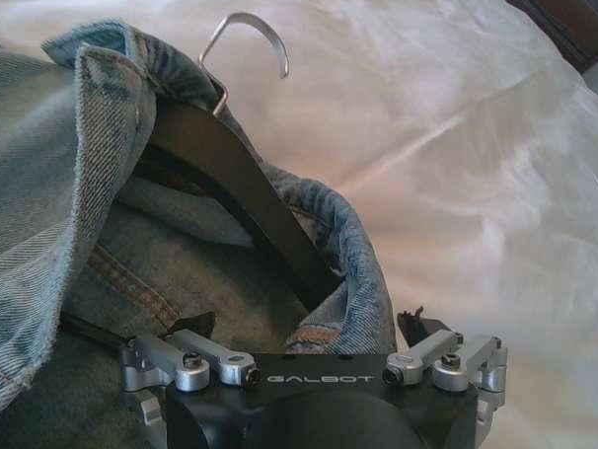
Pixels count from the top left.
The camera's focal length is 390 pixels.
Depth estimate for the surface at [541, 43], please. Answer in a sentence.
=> From the lens, the surface at [541, 43] is about 918 millimeters away.
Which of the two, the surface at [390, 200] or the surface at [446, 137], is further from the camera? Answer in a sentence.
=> Out of the surface at [390, 200] and the surface at [446, 137], the one further from the camera is the surface at [446, 137].
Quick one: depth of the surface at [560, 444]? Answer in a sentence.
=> The camera is separated from the surface at [560, 444] by 282 millimeters.
